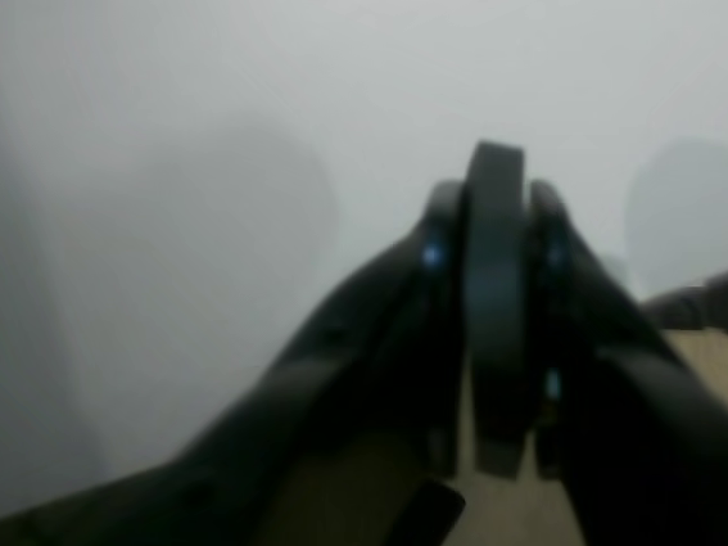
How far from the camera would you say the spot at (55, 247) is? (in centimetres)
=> Roughly 22.5 centimetres
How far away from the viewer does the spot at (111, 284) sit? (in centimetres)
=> Roughly 22.3 centimetres
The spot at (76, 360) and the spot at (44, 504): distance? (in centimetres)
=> Roughly 7.6 centimetres
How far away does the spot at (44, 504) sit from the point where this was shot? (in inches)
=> Roughly 11.1 inches
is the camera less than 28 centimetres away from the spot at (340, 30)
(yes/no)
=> Yes
